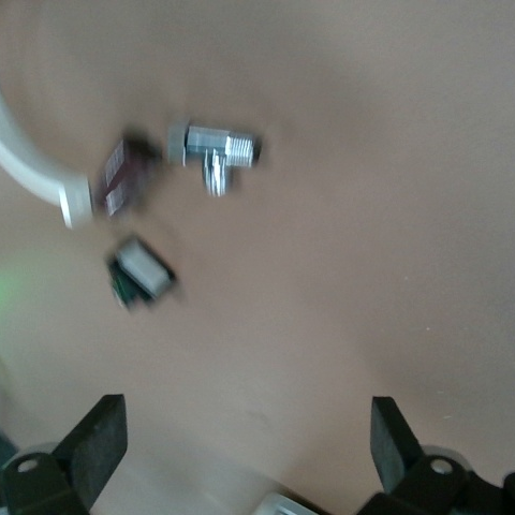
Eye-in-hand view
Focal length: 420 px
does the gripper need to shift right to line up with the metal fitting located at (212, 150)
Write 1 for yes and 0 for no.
0
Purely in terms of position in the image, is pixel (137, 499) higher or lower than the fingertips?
Pixel (137, 499) is lower in the image.
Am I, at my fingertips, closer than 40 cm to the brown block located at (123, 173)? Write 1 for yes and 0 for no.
1
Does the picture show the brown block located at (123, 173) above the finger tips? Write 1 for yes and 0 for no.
1.
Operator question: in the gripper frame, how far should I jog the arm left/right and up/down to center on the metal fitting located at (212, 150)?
The alignment correction needed for the metal fitting located at (212, 150) in the gripper's frame is 2.8 cm left and 12.2 cm up.
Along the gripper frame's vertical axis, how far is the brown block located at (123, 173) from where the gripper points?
The gripper's vertical error to the brown block located at (123, 173), expressed in its own frame, is 11.2 cm up.
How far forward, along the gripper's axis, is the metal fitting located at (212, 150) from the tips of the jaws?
The metal fitting located at (212, 150) is 10.3 cm ahead.
